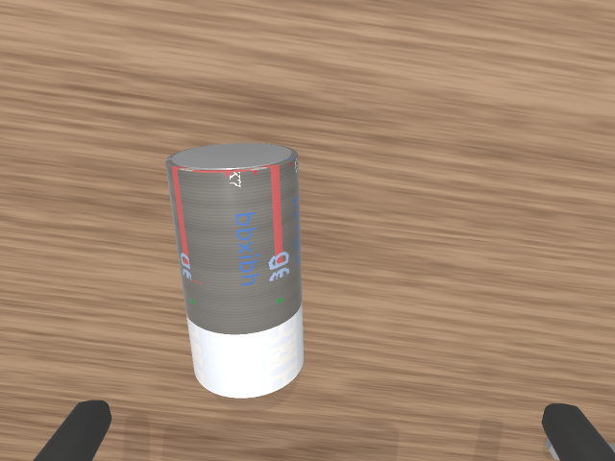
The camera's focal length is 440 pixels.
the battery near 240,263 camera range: 83 millimeters
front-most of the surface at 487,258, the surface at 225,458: The surface at 487,258
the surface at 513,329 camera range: 118 millimeters
